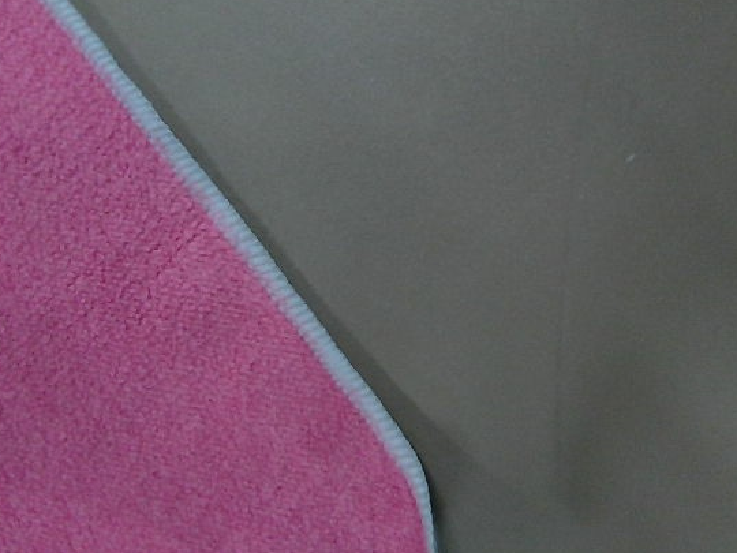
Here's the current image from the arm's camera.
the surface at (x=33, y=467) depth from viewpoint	18.4 cm.
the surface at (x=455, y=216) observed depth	16.4 cm.
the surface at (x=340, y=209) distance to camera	16.8 cm.
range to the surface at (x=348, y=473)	17.3 cm.
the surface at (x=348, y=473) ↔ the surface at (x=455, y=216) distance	7.5 cm.
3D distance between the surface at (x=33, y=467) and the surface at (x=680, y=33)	21.1 cm.
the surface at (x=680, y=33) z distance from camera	15.3 cm.
